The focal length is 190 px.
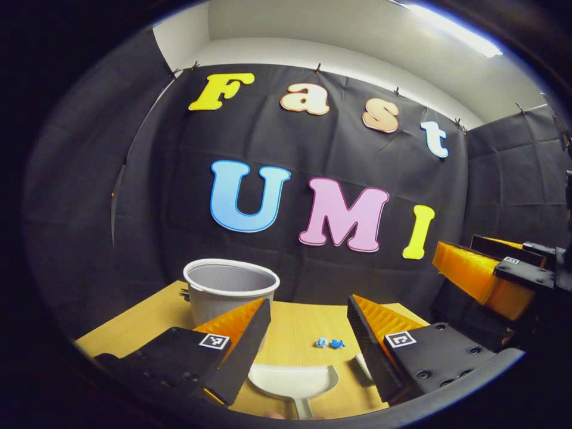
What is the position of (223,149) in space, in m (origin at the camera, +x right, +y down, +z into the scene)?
(-0.249, -0.289, 0.682)

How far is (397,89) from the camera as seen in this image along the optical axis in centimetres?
74.6

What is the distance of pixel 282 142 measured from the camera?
0.701 meters

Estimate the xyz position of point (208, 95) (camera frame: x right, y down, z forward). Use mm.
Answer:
(-378, -622, 668)

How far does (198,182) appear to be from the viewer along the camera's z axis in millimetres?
683

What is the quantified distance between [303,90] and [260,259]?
0.865m

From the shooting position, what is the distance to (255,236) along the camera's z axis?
2.326ft

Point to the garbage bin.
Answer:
(229, 292)

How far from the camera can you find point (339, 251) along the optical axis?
741mm

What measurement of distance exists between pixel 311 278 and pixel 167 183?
75.2 cm

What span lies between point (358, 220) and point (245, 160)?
1.717 feet

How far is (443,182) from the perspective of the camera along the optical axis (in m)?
0.737

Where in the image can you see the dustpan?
(294, 381)

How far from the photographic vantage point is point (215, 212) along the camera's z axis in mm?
686

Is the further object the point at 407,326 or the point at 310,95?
the point at 310,95

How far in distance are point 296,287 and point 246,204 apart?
427 millimetres

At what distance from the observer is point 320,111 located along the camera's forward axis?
2.326 ft

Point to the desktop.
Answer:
(294, 325)

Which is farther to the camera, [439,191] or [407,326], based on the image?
[439,191]
